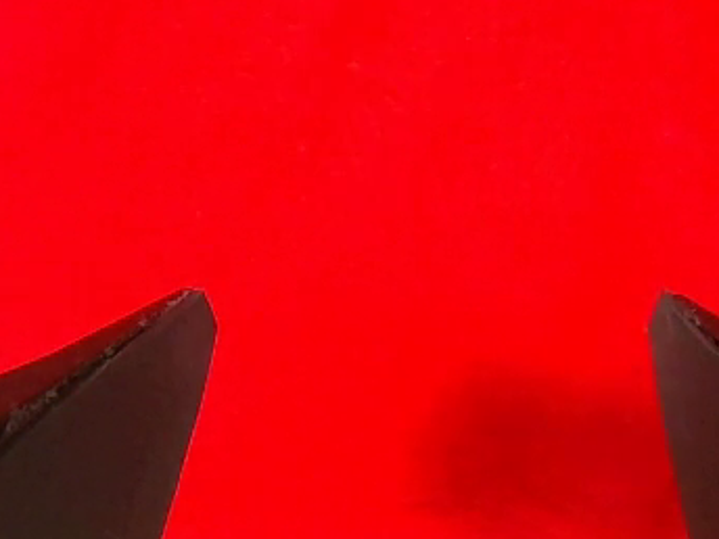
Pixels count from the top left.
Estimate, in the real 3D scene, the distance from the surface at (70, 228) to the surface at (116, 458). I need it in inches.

6.6 inches

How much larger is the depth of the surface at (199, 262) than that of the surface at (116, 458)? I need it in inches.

5.5 inches

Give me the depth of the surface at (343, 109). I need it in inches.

9.3 inches

